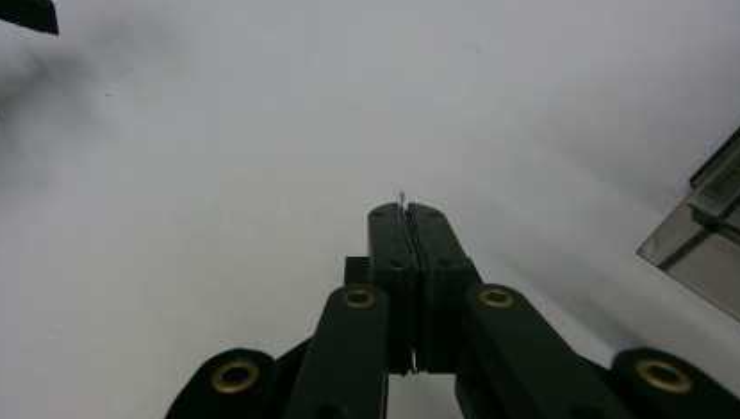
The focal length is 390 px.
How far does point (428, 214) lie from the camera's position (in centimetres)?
10.2

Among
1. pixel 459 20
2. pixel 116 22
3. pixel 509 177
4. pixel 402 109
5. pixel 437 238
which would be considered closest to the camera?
pixel 437 238

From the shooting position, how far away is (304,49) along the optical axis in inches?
9.67

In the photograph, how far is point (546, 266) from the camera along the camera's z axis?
0.484ft

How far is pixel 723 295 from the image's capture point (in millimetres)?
95

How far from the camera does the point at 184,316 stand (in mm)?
165

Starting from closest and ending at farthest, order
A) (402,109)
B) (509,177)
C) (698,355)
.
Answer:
(698,355), (509,177), (402,109)

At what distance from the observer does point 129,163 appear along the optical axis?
223 millimetres

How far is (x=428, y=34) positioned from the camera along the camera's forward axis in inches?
9.06

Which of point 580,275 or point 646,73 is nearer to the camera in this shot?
point 580,275

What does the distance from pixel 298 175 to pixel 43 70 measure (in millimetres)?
258

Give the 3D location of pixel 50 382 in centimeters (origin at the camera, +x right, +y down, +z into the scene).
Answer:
(-13.4, 7.3, 16.1)

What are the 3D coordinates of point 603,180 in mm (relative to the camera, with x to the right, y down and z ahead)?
(97, -12, 161)

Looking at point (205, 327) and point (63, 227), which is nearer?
point (205, 327)

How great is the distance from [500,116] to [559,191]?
4.8cm

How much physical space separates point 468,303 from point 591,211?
0.371ft

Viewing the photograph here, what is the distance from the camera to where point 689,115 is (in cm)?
17.0

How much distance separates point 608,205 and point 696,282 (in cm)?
6.1

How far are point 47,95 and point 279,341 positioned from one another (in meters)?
0.27

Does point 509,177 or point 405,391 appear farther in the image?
point 509,177

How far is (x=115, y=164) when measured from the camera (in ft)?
0.74

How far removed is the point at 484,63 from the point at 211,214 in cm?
16.3

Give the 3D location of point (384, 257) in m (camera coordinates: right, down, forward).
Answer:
(0.003, 0.010, 0.082)
